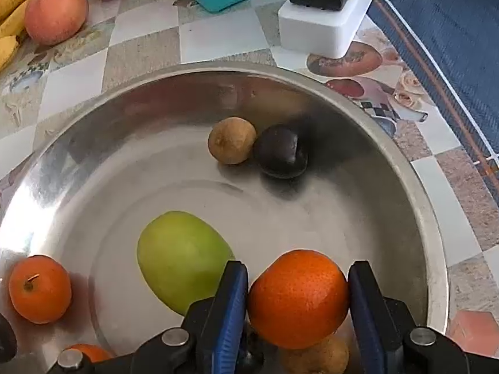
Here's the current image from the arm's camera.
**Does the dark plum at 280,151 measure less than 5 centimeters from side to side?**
Yes

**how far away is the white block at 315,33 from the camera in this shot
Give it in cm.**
Looks like 22.2 centimeters.

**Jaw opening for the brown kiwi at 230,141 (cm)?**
It's about 2.5 centimeters across.

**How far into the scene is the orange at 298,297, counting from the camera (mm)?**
The camera is 106 millimeters from the orange at 298,297.

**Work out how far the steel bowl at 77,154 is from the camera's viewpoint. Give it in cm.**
The depth is 18.5 centimeters.

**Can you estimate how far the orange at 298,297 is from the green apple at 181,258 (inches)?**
I get 2.1 inches.

